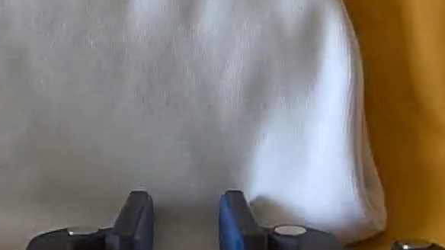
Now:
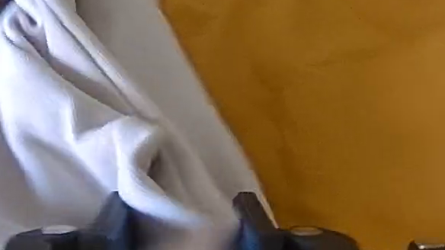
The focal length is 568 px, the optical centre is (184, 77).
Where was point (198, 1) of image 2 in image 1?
out of view
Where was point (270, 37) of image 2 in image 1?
out of view
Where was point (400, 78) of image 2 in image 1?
out of view
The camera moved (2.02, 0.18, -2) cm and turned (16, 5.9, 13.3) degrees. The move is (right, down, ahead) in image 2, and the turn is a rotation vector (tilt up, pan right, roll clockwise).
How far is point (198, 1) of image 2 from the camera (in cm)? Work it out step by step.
Same point in image 1: out of view, so can't triangulate
Depth ≈ 26.8 cm
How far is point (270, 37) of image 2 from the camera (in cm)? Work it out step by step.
Same point in image 1: out of view, so can't triangulate
Depth ≈ 22.5 cm
